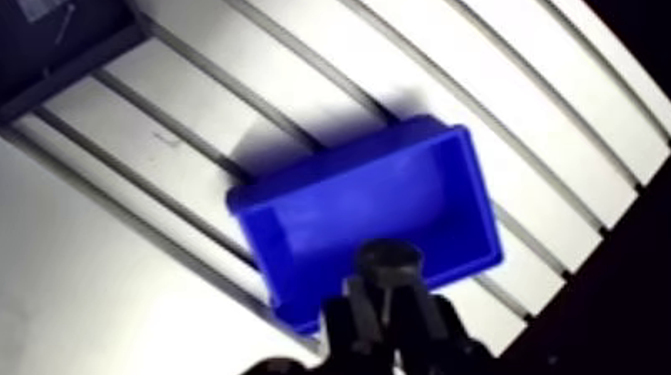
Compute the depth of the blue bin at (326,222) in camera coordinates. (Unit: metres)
It's about 0.489 meters away.
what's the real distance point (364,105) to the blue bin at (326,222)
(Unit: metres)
Just about 0.093 meters.
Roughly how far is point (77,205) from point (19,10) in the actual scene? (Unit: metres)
About 0.154 meters.
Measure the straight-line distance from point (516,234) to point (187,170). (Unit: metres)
Around 0.270 meters.
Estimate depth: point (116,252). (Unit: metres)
0.464 meters, roughly.
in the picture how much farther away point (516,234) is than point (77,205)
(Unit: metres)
0.068 meters, approximately.
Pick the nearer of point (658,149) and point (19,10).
The closer one is point (19,10).
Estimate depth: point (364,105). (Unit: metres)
Roughly 0.477 meters from the viewpoint.
